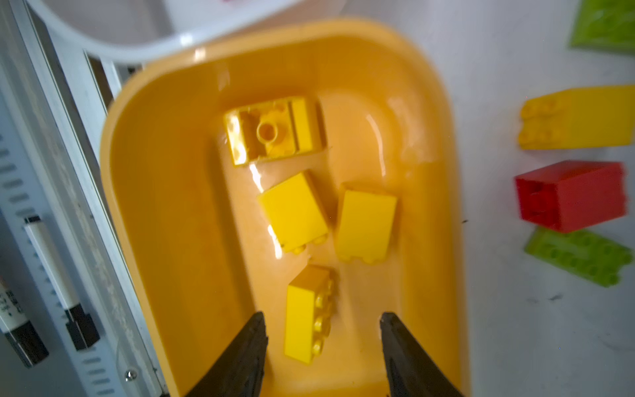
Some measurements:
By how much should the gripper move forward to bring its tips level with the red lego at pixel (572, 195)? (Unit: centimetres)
5.7
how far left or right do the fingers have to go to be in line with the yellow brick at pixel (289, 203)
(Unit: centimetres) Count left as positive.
1.8
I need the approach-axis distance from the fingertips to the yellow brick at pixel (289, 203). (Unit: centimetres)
5.8
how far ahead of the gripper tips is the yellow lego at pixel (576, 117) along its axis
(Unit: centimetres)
7.0
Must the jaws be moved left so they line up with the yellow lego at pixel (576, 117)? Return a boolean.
False
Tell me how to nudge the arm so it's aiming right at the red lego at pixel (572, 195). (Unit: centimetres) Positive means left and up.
(-15.2, 2.8)
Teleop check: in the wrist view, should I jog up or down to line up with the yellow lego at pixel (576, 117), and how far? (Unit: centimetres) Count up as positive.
6.8
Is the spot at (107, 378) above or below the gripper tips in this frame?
Below
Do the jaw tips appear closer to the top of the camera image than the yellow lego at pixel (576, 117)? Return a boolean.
False
